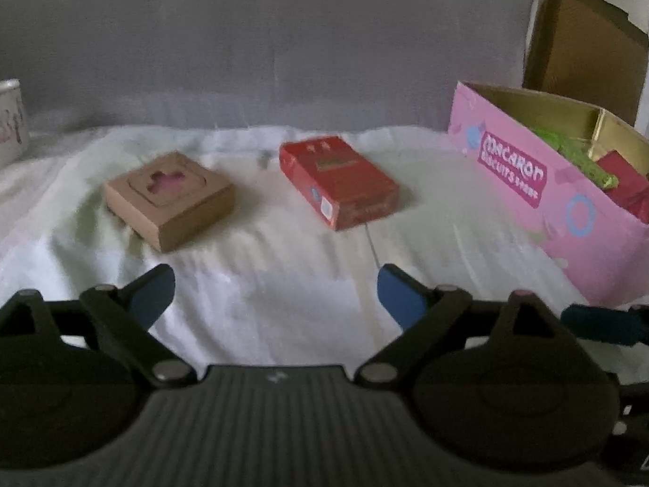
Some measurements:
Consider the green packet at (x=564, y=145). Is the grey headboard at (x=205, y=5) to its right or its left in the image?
Left

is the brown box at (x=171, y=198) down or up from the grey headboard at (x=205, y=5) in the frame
Down

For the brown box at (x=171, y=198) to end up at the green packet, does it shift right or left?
Right

